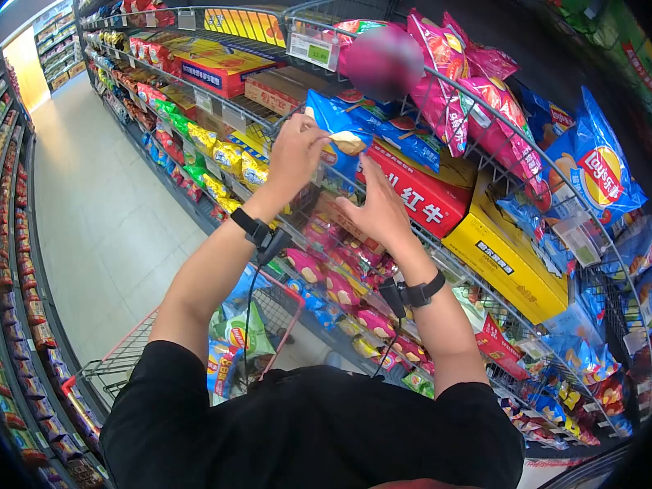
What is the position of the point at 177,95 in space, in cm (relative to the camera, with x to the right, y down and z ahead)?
(-76.6, -75.5, 95.3)

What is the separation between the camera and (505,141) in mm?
287

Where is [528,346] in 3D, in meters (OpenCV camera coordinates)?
(0.453, 0.236, 0.387)

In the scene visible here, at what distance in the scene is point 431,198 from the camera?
504mm

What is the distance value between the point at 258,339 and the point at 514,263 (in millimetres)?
695

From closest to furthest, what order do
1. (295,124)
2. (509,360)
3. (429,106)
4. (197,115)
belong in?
(429,106), (295,124), (509,360), (197,115)

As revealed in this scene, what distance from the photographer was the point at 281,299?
1281mm

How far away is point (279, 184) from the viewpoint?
1.200ft

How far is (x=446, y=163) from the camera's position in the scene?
57.9 centimetres

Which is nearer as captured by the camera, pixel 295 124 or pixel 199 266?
pixel 199 266

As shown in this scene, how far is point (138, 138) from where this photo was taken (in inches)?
60.68

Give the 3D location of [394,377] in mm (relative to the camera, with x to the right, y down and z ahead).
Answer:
(363, 700, 1151)

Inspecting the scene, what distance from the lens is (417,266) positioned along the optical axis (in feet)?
1.21

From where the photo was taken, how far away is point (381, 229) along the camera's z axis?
376 millimetres

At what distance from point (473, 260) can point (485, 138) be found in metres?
0.30

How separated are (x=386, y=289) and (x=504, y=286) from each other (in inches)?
13.43

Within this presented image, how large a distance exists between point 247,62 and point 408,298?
882 millimetres

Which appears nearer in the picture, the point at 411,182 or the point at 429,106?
the point at 429,106

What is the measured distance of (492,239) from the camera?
0.45 m

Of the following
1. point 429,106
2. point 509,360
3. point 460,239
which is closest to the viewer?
point 429,106

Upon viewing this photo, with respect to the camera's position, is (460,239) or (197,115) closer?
(460,239)

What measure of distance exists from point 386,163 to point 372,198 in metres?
0.18

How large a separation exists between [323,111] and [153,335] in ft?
1.42
